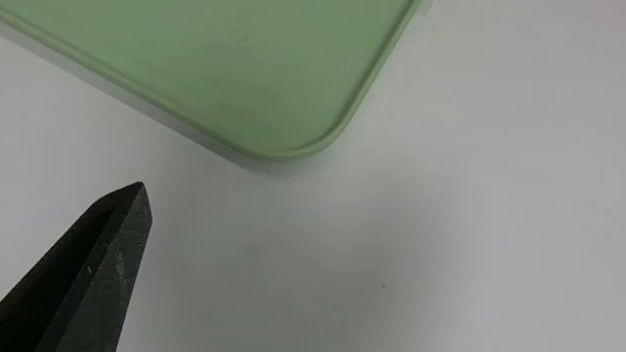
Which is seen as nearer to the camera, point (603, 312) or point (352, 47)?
point (603, 312)

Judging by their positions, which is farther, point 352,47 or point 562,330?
point 352,47

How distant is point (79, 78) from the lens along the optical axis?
0.958 ft

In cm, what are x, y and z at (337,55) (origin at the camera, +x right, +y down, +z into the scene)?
(1.2, -5.6, 30.2)

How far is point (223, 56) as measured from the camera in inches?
11.73

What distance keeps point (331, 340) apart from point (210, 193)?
0.08 meters

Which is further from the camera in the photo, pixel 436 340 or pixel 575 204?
pixel 575 204

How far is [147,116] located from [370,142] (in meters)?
0.10

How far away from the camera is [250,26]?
0.998 feet

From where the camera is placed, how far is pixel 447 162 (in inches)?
11.34

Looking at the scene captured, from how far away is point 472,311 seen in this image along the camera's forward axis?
0.27m

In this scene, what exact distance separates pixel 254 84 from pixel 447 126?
90 millimetres

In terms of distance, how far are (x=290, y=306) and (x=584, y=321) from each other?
5.00 inches

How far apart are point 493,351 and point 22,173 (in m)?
0.21

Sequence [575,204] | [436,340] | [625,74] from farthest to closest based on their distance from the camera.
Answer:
[625,74], [575,204], [436,340]

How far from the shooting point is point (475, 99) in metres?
0.30

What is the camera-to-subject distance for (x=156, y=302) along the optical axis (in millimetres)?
259

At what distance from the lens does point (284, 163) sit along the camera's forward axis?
11.15 inches

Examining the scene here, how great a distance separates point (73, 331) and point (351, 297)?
18.9 cm

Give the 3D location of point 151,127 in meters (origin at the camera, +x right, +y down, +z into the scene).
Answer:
(-0.071, -0.021, 0.286)

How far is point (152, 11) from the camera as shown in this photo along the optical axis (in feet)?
1.00

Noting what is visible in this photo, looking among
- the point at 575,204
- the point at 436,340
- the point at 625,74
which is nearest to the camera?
the point at 436,340

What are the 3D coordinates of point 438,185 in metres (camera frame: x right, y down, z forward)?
(0.057, 0.005, 0.284)
